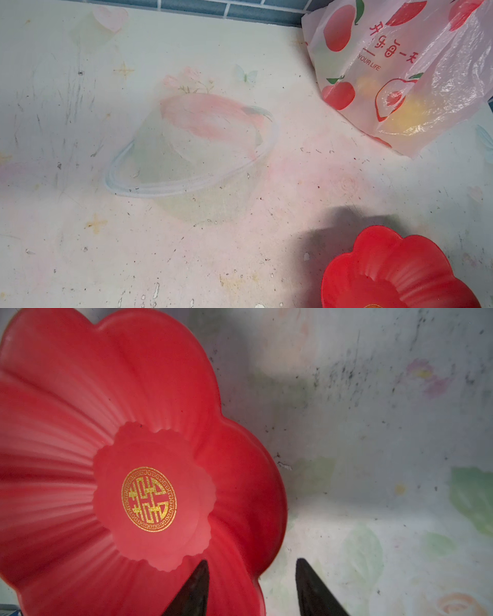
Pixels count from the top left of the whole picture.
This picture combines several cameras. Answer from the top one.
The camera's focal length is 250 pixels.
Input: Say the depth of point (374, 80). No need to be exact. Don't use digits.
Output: Forty-six centimetres.
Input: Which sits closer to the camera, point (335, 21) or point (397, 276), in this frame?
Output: Point (397, 276).
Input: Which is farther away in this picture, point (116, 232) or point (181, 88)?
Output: Point (181, 88).
